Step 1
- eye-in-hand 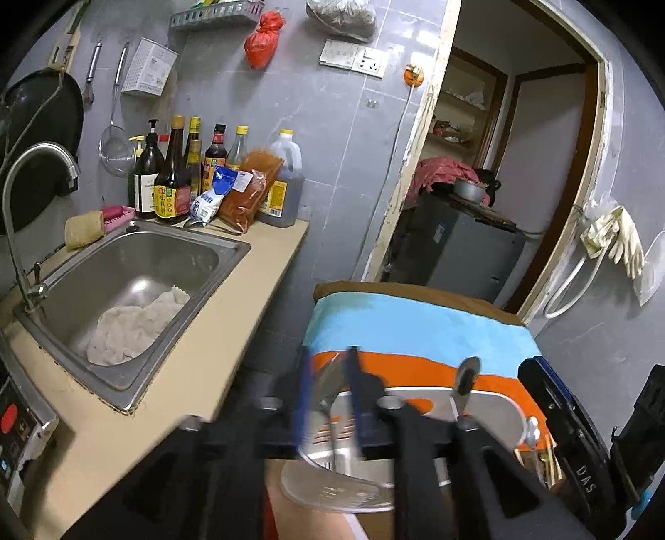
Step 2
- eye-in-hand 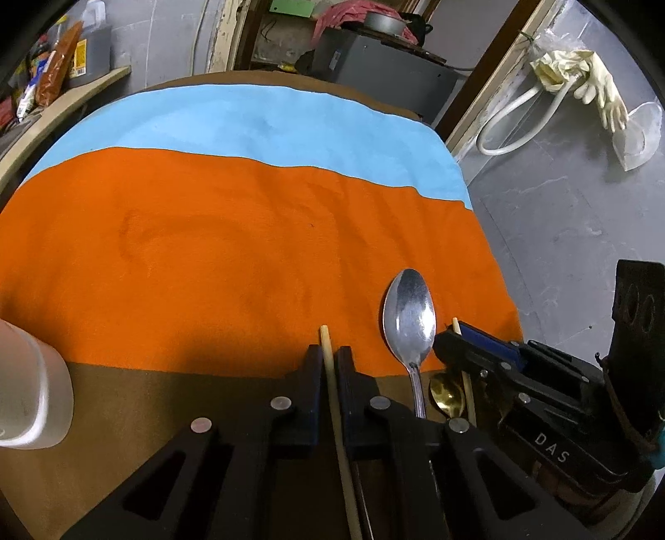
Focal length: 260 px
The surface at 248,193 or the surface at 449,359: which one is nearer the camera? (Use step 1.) The surface at 449,359 is closer.
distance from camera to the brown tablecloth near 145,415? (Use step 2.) 7.9 cm.
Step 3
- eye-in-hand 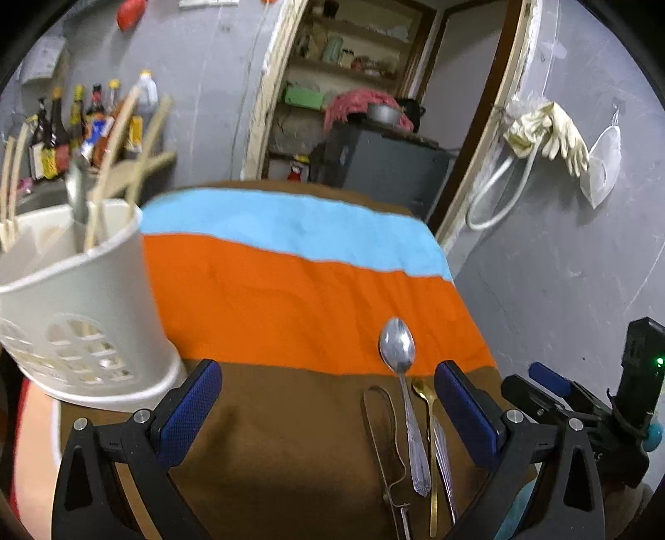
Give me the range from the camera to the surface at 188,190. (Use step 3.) The camera is 35.8 cm from the surface at 188,190.
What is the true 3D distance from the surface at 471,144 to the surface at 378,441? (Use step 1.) About 223.6 cm.
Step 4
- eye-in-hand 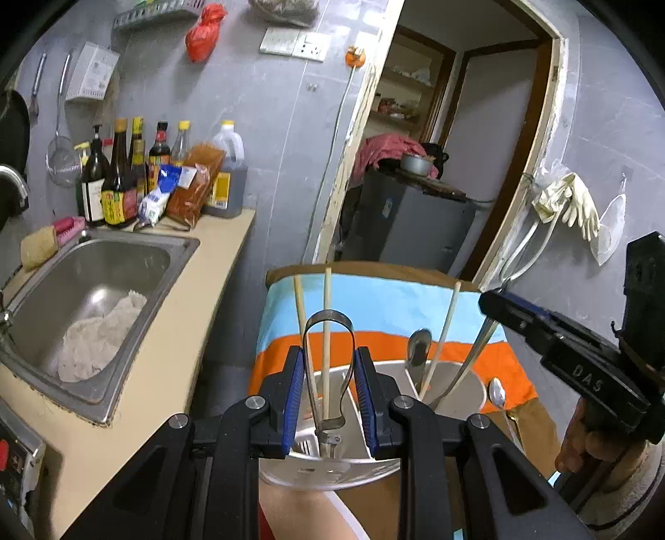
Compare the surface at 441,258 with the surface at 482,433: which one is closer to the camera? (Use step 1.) Going with the surface at 482,433.
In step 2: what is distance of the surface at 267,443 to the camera Close to 6.1 cm.
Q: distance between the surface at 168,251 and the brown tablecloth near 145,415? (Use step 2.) Looks like 8.4 cm.
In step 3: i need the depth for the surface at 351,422 I'd say 17.3 cm.
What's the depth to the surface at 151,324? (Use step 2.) It's about 9.8 cm away.
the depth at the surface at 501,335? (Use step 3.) The surface at 501,335 sits about 70.3 cm away.
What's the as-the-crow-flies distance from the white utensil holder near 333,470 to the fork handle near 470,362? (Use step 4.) About 13.9 cm.
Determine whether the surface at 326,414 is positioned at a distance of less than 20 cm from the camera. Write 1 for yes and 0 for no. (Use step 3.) 1
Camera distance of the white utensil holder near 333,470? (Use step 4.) The white utensil holder near 333,470 sits about 14.3 cm away.
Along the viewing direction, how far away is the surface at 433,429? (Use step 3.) Looks like 17.9 cm.
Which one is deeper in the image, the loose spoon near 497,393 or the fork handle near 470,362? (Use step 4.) The loose spoon sits farther back.
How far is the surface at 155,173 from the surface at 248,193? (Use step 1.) They're about 25.6 cm apart.
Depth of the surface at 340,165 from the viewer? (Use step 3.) Somewhere near 111.2 cm.
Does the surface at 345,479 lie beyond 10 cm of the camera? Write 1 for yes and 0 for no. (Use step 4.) 1
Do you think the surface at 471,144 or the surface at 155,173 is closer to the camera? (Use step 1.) It's the surface at 155,173.
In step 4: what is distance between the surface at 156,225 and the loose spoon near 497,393 I'd say 79.3 cm.
